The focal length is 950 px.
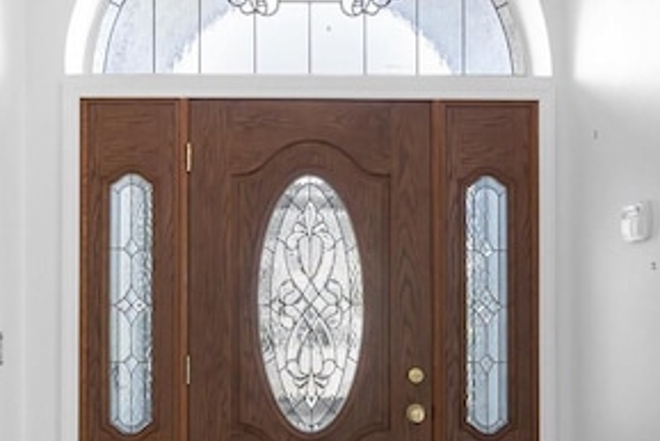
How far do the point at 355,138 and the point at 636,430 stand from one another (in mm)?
1542

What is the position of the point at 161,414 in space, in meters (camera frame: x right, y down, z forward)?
(-0.65, 0.75, 3.61)

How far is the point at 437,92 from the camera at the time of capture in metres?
3.77

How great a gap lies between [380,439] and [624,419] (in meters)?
1.02

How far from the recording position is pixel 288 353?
369cm

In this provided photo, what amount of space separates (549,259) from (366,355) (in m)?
0.80

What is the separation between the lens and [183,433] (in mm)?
3589

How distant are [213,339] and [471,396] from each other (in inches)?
40.5

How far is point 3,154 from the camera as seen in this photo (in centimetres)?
340

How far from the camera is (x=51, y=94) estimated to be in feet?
12.0

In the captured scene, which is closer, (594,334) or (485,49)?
(594,334)

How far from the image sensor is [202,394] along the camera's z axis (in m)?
3.62

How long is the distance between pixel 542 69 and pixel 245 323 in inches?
60.0

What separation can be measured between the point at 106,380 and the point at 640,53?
2.22 m

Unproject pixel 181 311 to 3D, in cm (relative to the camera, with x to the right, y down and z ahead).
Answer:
(-57, 35, 363)

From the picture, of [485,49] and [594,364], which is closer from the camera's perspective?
[594,364]

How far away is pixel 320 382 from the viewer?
3679 millimetres

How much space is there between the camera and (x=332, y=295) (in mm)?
3717

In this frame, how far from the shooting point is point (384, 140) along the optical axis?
3.74 m

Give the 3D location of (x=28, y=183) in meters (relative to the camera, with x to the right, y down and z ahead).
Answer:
(-1.14, -0.13, 3.63)
